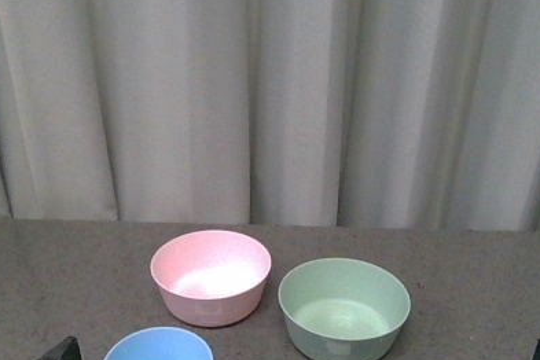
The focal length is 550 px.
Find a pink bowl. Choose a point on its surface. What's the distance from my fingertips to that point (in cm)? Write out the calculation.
Where the fingertips would meet: pixel (293, 352), depth ≈ 10.0 cm
Pink bowl: pixel (209, 271), depth ≈ 60.0 cm
Ahead = object depth - fingertip depth = 60.0 - 10.0 = 50.0 cm
Right of the fingertips ≈ -5.3 cm
Down from the fingertips ≈ 2.4 cm
Total distance = √(ahead² + right² + down²) = √(50.0² + (-5.3)² + 2.4²) = 50.3 cm
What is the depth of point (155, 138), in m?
0.658
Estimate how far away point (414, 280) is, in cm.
60.1
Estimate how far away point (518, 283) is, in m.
0.595
